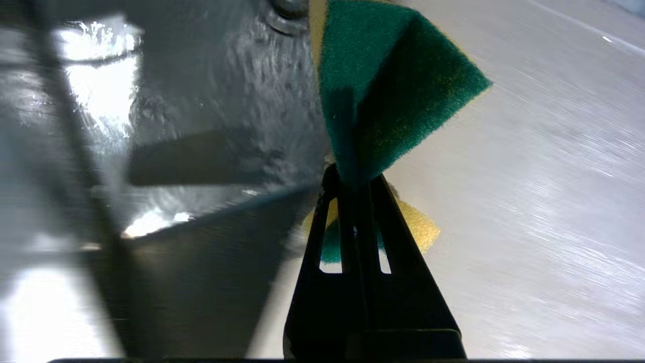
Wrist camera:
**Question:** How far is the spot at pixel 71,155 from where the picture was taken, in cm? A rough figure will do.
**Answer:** 31 cm

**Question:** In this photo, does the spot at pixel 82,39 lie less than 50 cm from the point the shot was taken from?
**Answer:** yes

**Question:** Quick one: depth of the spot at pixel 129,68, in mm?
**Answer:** 307 mm

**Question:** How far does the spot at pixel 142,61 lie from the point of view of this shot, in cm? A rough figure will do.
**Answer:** 31 cm

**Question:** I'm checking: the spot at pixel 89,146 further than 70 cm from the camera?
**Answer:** no

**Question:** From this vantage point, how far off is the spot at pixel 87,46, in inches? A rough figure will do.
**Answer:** 11 in

